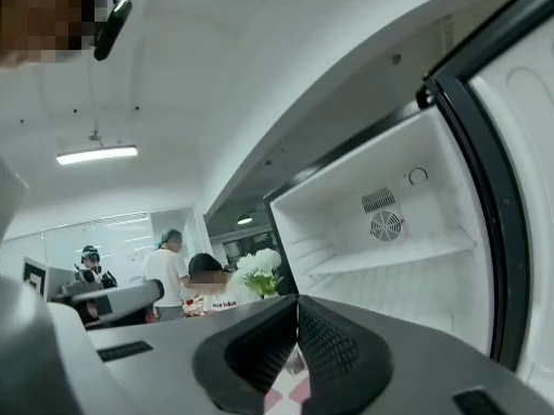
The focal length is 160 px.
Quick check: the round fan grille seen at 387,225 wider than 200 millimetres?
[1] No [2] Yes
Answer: [1] No
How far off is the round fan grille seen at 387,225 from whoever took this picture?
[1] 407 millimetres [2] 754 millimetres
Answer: [1] 407 millimetres
